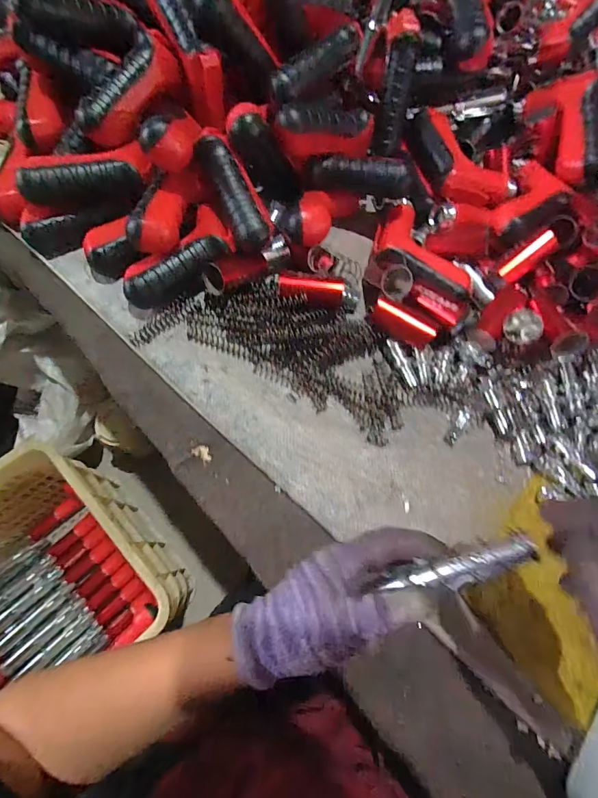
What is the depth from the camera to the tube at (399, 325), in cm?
38.1
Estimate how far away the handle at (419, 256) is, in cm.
41.8
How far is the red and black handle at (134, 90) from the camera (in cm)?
37.0
